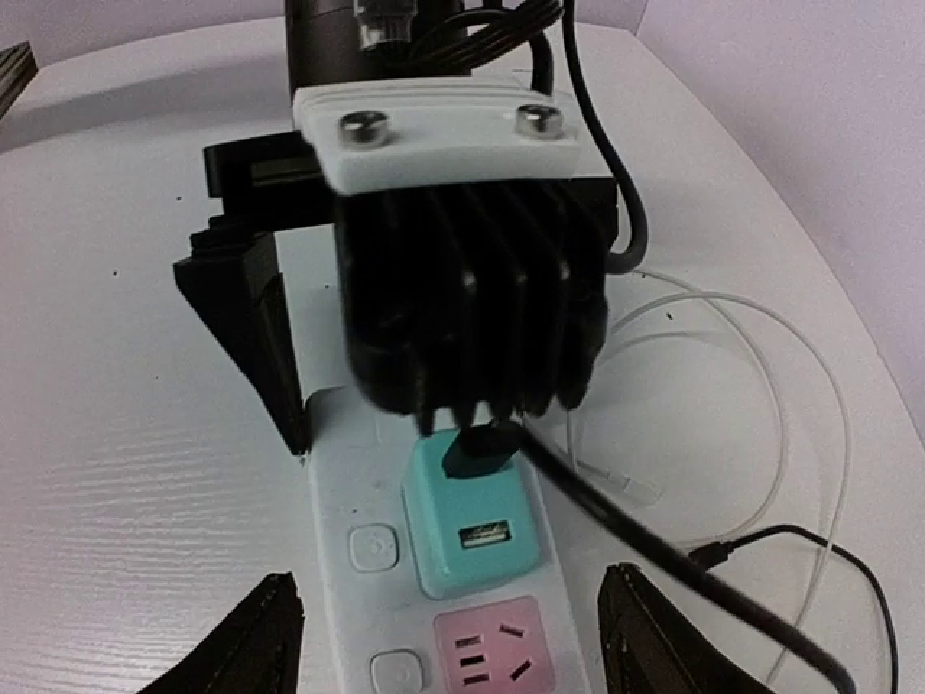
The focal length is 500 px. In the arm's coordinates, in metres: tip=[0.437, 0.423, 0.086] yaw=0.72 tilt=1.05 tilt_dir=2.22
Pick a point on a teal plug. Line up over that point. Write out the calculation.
Teal plug: pixel (477, 528)
Going straight down, the gripper lands at: (428, 613)
Offset right in the picture: about 0.008 m
Offset up in the picture: about 0.018 m
Picture right, in the arm's axes = (cos(yaw), sin(yaw)) = (cos(0.72), sin(0.72)) = (0.752, 0.659)
Picture up, in the arm's axes = (-sin(yaw), cos(yaw)) = (-0.659, 0.752)
Move = offset right * picture right + offset up * picture up = 0.008 * (0.752, 0.659) + 0.018 * (-0.659, 0.752) = (-0.006, 0.019) m
Goal = tip + move = (0.437, 0.423) + (-0.006, 0.019) = (0.431, 0.442) m
Distance to move = sqrt((-0.006)^2 + 0.019^2) = 0.01992 m
Lined up before the move (within 0.02 m)? 0.01992 < 0.02, so yes
